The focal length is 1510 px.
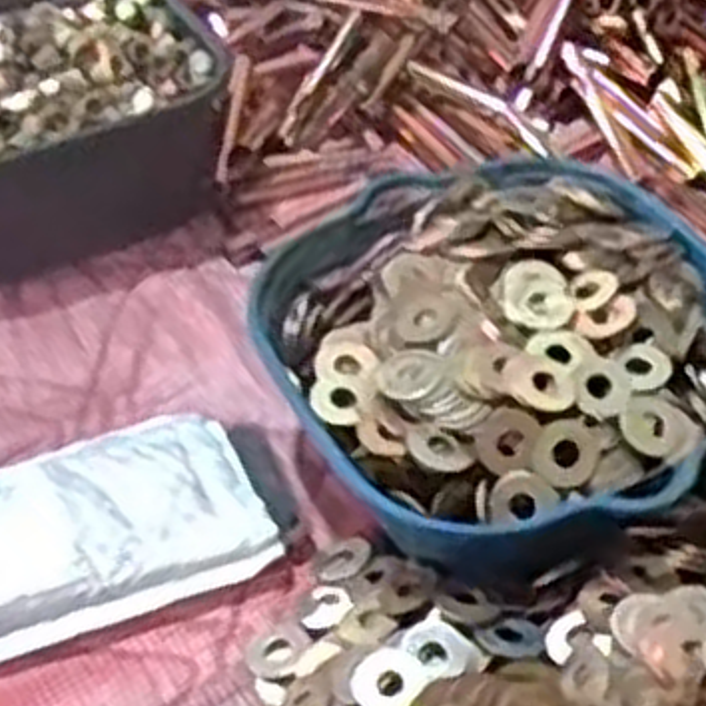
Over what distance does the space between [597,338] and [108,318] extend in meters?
0.241

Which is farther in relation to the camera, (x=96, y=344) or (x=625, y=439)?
(x=96, y=344)

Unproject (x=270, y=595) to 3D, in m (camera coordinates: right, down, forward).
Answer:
(-0.032, 0.094, 0.582)

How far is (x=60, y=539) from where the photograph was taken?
0.582m

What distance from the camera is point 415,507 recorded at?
21.66 inches

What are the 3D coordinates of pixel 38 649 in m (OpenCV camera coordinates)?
(-0.118, 0.112, 0.565)

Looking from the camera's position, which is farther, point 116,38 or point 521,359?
point 116,38

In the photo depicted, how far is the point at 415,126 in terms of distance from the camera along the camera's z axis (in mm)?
797

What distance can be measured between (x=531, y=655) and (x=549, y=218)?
201 mm

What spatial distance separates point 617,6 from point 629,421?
0.311 metres

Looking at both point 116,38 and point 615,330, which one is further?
point 116,38

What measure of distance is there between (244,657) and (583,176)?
262 millimetres

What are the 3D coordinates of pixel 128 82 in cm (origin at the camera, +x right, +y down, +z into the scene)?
(-10.5, -12.7, 71.7)

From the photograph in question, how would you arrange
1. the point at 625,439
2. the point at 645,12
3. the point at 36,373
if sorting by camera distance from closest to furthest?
the point at 625,439, the point at 36,373, the point at 645,12

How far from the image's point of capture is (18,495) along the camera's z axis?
601mm

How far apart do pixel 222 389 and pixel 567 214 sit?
6.67 inches

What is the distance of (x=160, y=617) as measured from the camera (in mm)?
575

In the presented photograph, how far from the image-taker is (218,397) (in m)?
0.668

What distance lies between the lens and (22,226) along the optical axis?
72.7cm

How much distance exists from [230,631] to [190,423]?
0.334ft

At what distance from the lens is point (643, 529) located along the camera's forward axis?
581 millimetres

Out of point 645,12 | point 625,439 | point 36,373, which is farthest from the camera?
point 645,12

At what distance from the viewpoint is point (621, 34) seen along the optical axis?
81.9cm
